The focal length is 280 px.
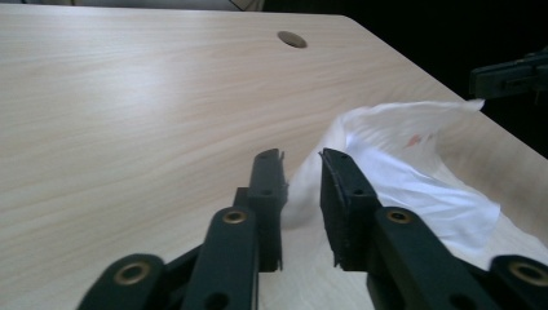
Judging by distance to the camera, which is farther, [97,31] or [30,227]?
[97,31]

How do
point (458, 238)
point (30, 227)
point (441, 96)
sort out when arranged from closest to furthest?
point (30, 227) < point (458, 238) < point (441, 96)

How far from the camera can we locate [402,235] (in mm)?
62

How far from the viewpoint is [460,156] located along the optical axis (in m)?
0.351

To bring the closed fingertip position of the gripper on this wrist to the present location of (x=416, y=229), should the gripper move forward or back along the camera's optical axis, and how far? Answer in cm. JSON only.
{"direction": "back", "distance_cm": 4.8}

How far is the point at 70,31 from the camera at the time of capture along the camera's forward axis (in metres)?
0.268

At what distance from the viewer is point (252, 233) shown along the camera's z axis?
65 mm

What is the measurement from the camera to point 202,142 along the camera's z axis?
0.228m

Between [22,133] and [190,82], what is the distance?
13.8 centimetres

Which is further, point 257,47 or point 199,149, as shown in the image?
point 257,47

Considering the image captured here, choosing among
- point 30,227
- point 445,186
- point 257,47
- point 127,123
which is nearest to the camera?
point 30,227

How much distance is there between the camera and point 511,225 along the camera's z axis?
0.289 metres

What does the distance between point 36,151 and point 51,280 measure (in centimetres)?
8.7

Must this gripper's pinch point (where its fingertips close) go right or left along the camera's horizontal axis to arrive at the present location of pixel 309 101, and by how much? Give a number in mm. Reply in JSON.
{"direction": "right", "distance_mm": 32}

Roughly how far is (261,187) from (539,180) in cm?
47.6

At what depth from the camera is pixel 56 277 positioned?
0.139 metres

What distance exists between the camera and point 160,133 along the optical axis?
8.70 inches

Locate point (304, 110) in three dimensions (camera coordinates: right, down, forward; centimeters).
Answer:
(3.5, -4.8, 30.7)

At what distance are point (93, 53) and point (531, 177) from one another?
548mm

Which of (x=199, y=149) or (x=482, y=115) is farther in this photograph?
(x=482, y=115)

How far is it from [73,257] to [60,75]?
0.521 ft

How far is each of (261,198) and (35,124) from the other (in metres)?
0.200

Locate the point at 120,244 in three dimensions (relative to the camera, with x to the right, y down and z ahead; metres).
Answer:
(-0.086, 0.051, 0.158)

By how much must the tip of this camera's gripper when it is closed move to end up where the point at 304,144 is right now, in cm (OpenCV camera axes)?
(2.0, -1.7, 15.6)

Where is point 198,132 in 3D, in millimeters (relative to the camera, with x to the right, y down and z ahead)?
(-62, -19, 235)

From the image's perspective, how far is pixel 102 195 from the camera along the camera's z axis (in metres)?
0.173

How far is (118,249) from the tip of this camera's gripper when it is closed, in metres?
0.117
